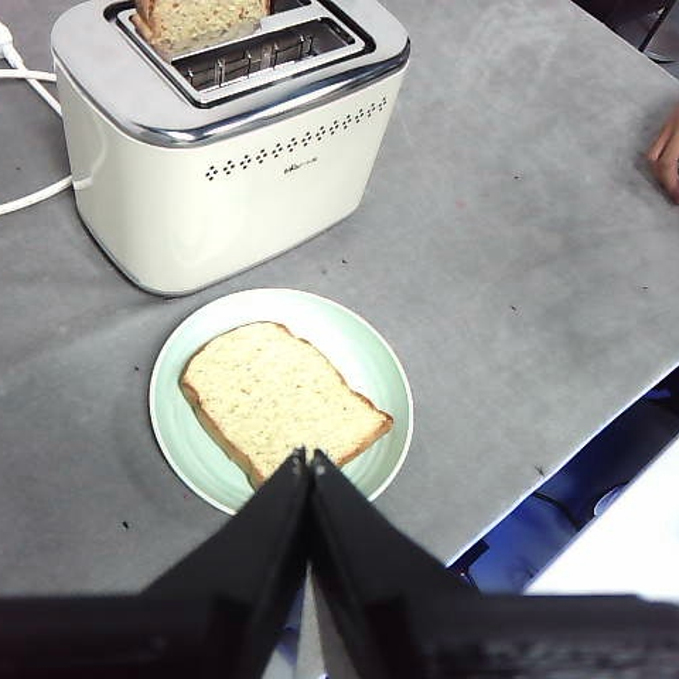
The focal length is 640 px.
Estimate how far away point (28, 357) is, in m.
0.489
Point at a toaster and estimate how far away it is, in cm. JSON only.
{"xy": [227, 152], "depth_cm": 41.5}
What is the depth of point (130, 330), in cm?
51.8
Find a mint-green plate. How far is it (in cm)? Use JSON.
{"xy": [343, 335], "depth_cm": 53.3}
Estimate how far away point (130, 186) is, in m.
0.429
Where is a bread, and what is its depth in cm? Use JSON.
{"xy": [260, 388], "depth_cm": 48.7}
